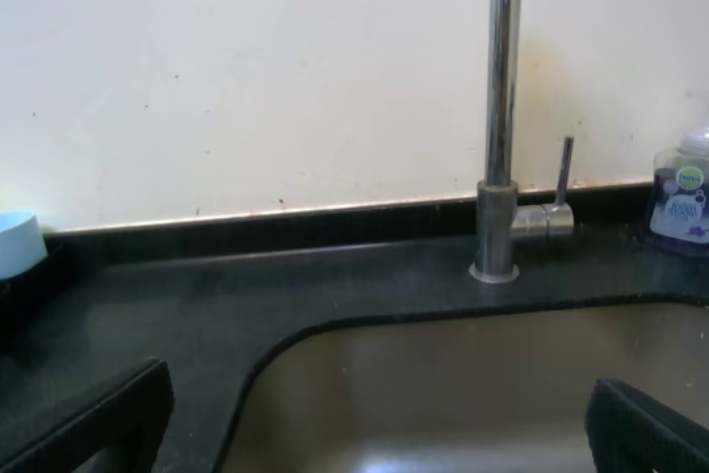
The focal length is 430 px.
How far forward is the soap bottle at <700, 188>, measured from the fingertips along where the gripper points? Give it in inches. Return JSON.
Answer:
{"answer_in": 12}
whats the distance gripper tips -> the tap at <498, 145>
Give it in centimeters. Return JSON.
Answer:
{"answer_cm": 31}
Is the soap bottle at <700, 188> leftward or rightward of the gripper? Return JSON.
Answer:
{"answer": "right"}
